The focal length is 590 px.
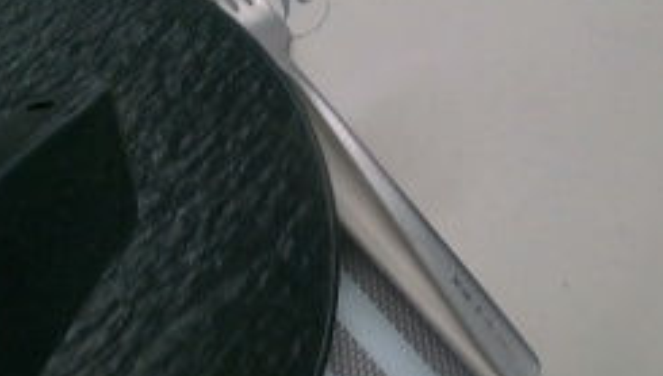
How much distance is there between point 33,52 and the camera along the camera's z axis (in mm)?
185

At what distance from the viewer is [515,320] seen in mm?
180

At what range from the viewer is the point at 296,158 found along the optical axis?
0.17m

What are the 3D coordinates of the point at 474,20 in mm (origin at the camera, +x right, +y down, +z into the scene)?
(57, -66, 225)

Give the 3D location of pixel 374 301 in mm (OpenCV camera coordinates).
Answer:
(14, 34, 180)

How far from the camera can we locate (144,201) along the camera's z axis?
17.0 centimetres

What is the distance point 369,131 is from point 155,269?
0.269 feet

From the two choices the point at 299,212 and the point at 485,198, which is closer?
the point at 299,212

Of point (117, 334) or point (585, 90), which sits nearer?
point (117, 334)

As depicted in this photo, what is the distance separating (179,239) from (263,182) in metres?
0.03

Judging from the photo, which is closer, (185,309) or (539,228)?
(185,309)

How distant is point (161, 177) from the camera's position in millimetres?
173

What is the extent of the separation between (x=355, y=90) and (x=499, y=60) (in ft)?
0.19

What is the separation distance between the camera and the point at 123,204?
0.283ft

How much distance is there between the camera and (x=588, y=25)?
0.23 meters

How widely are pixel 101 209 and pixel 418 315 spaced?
0.12 meters

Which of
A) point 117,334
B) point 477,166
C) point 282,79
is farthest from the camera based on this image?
point 477,166

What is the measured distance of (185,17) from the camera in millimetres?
187

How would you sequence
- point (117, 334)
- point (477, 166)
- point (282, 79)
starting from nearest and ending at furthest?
point (117, 334) < point (282, 79) < point (477, 166)

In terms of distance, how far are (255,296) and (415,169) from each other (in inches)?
2.81

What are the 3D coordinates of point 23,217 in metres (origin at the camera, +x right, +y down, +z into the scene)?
(-0.033, 0.003, 0.067)

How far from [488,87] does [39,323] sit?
6.99 inches

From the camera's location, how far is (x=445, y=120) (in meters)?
0.21
